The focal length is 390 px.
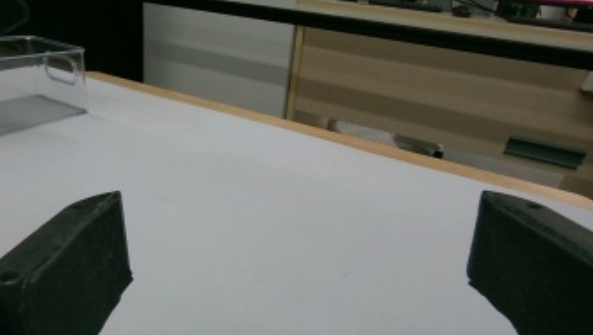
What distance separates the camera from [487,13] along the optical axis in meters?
1.72

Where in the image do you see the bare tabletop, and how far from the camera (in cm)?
[289, 237], 27.4 cm

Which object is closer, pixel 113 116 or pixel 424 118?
pixel 113 116

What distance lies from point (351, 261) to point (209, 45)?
59.79 inches

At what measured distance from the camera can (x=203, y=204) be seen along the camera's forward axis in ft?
0.98

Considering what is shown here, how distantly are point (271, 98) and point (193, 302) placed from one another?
1.42 metres

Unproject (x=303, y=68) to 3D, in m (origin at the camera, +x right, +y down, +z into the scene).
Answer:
(0.024, -0.382, 1.527)

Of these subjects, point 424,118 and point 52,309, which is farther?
point 424,118

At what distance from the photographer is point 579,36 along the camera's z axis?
3.709ft

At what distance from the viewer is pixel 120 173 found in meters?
0.32

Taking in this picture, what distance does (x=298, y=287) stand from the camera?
229mm

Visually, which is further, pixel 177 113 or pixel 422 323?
pixel 177 113

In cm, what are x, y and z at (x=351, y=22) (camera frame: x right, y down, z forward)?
(14.7, -39.5, 108.5)

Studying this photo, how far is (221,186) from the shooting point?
0.33 metres

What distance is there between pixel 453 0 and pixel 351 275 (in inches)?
77.61

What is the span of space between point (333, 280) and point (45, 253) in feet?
0.65

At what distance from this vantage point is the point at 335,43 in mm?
1438

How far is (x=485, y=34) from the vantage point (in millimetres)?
1235
